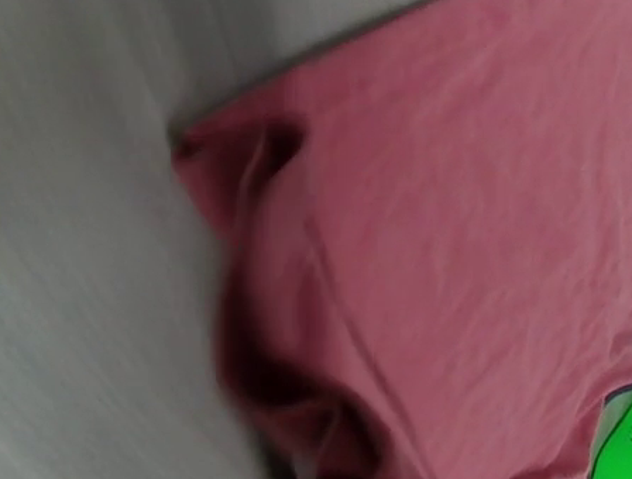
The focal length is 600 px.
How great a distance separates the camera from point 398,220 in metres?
0.224

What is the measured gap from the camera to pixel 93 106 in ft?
0.446

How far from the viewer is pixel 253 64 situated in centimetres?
16.2

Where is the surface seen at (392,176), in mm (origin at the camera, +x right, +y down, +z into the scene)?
(28, -23, 213)

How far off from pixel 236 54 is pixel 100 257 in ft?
0.216

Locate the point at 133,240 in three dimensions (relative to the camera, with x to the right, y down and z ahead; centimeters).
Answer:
(-5.0, 0.0, 15.6)

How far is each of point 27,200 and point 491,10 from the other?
0.183m

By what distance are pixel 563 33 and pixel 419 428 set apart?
21.2cm

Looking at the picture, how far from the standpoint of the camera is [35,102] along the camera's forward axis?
12.6cm

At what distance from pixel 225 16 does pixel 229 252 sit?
70 mm

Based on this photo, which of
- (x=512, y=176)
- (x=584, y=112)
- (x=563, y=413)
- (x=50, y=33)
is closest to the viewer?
(x=50, y=33)

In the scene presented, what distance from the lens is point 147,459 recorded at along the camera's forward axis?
0.184 m

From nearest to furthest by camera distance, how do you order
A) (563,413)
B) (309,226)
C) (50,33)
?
(50,33) < (309,226) < (563,413)

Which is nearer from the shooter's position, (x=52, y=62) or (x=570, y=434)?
(x=52, y=62)

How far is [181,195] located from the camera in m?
0.162

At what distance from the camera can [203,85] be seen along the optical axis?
0.154 metres

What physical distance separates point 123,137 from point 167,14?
0.033m

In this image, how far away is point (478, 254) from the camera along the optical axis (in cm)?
26.8

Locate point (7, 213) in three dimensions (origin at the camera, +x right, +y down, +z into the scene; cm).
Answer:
(-7.6, -0.7, 13.0)

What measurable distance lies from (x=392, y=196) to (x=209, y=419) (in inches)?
4.06

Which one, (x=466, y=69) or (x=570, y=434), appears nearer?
(x=466, y=69)

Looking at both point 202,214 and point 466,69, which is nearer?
point 202,214

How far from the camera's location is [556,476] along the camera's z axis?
0.473 metres
